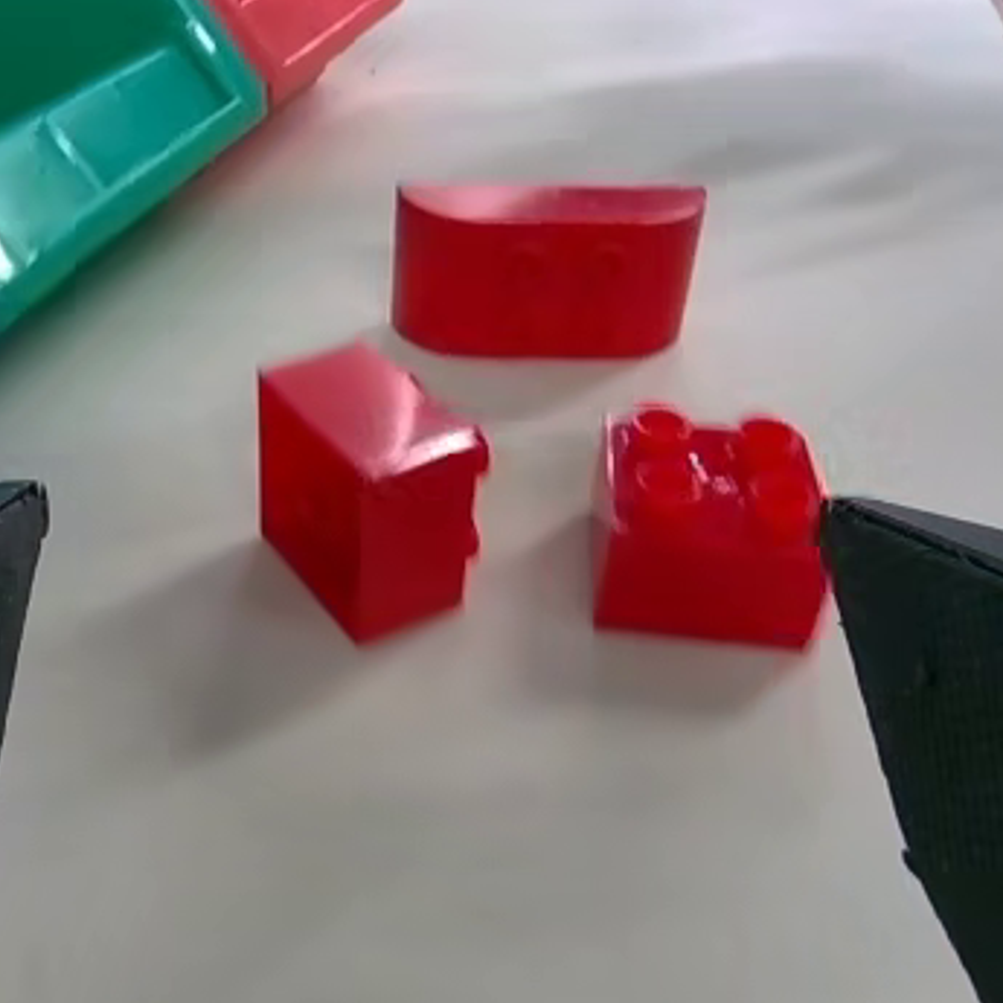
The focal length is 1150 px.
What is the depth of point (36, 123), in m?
0.227
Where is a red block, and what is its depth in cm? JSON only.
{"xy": [370, 475], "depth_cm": 15.4}
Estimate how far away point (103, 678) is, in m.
0.162
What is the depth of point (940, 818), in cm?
8.1
